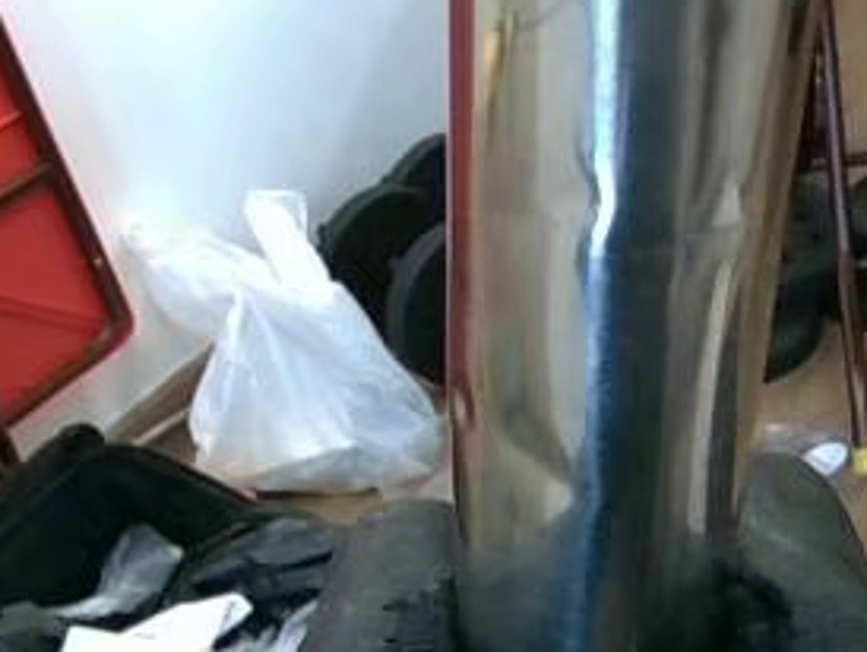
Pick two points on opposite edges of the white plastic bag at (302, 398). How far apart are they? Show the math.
Actual size ≈ 28.6 cm
Endpoints: (242, 247), (339, 491)
Apparent size = √((339 − 242)² + (491 − 247)²) = 263 px
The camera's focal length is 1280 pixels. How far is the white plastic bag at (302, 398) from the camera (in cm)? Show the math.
Distance from the camera = focal length × actual size ÷ apparent size = 1280 × 28.6 ÷ 263 = 139.2 cm
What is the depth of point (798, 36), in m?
0.067
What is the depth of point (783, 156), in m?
0.069
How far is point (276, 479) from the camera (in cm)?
136.3
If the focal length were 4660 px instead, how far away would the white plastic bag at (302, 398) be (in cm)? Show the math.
Distance from the camera = focal length × actual size ÷ apparent size = 4660 × 28.6 ÷ 263 = 506.8 cm
